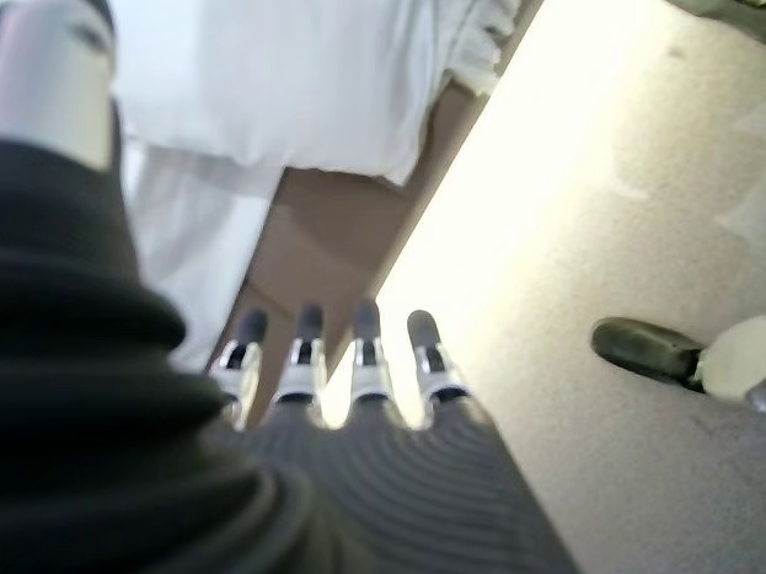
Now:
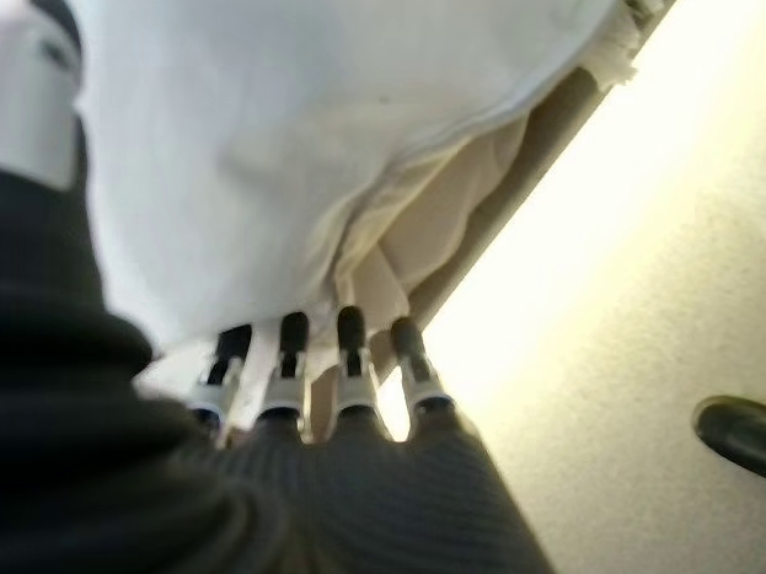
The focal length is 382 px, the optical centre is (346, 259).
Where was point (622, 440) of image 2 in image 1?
[541, 366]
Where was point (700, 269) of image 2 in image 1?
[583, 224]
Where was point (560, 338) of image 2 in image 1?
[487, 293]
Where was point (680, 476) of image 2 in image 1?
[585, 385]
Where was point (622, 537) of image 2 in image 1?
[550, 441]
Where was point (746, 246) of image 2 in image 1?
[614, 202]
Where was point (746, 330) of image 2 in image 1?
[620, 266]
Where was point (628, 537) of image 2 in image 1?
[554, 440]
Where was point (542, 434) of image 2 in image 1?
[482, 372]
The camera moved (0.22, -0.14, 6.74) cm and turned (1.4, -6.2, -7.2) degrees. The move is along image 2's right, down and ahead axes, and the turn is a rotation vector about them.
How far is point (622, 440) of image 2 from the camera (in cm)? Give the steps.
Match in image 1: (541, 366)
Lens distortion: too large to triangulate
Depth ≈ 39.3 cm
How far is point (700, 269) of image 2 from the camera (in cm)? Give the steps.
Match in image 1: (583, 224)
Lens distortion: too large to triangulate
Depth ≈ 38.3 cm
